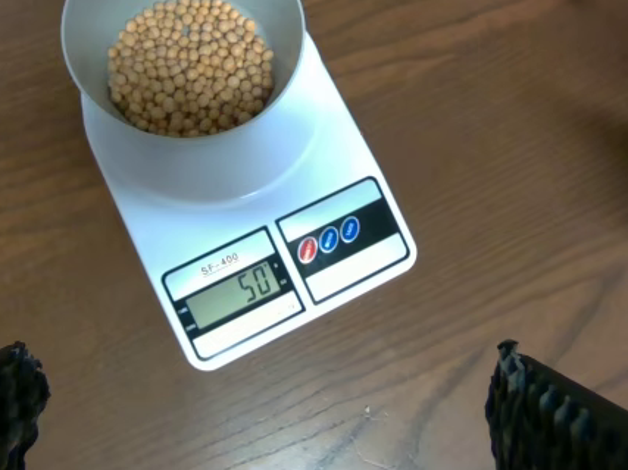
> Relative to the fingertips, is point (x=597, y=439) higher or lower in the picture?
lower
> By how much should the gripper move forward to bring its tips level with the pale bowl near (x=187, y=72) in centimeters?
20 centimetres
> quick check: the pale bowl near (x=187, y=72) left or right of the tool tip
left
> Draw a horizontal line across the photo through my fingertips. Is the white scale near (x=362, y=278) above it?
yes
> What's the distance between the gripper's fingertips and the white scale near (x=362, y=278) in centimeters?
20 centimetres
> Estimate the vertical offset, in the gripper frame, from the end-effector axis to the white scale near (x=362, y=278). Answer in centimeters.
down 9 centimetres
